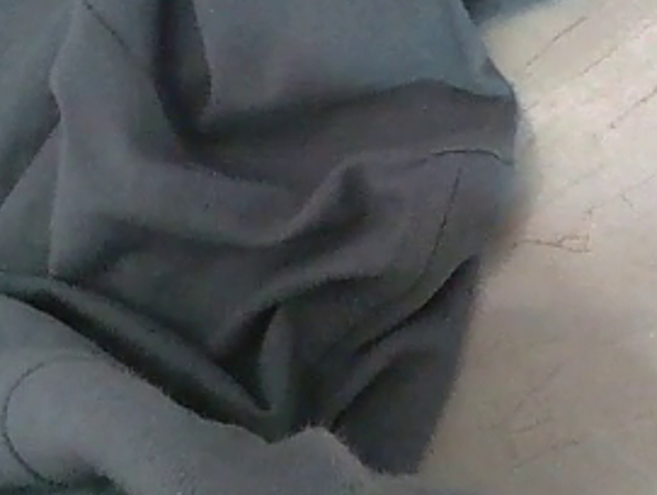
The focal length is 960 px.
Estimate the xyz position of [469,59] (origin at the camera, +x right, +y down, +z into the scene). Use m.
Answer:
(0.035, -0.047, 0.236)

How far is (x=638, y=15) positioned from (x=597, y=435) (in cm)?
10.4

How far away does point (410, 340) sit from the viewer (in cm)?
24.7

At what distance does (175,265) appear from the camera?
26.2cm

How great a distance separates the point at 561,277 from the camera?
23.8 centimetres

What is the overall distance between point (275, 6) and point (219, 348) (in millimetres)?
91

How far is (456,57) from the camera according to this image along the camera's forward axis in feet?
0.776

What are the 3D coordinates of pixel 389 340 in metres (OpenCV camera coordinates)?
(0.016, 0.024, 0.248)

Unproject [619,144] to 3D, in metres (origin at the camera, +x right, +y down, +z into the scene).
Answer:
(0.072, -0.025, 0.232)

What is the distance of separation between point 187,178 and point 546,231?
9.5cm

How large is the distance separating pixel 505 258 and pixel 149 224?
95 mm

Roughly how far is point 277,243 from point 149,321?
0.146 ft

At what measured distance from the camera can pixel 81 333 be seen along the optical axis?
264mm

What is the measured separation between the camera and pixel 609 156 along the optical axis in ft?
0.765

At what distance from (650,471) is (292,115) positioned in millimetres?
128

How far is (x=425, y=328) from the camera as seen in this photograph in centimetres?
24.6

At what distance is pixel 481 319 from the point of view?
24.8cm

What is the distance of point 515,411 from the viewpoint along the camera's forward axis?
0.800 feet
